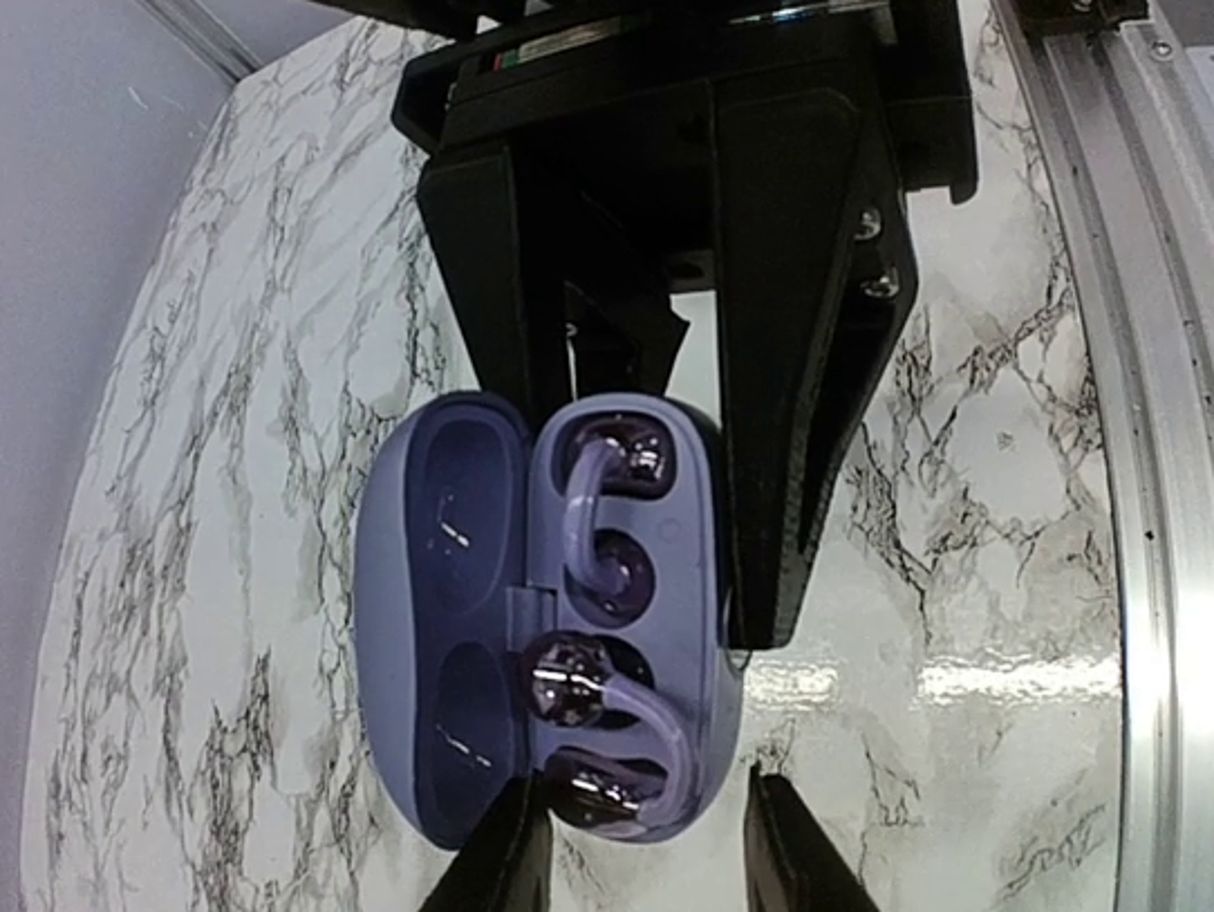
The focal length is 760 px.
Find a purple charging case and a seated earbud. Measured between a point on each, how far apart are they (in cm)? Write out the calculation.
Purple charging case: pixel (460, 579), depth ≈ 9.5 cm
Seated earbud: pixel (619, 798), depth ≈ 9.2 cm
Difference across the image ≈ 3.6 cm
Depth difference = 9.5 - 9.2 = 0.3 cm
Straight-line distance = sqrt(difference across the image^2 + depth difference^2) = sqrt(3.6^2 + 0.3^2) = 3.6 cm
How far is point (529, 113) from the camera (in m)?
0.11
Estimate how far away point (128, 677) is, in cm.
39.8
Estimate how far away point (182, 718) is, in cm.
36.2
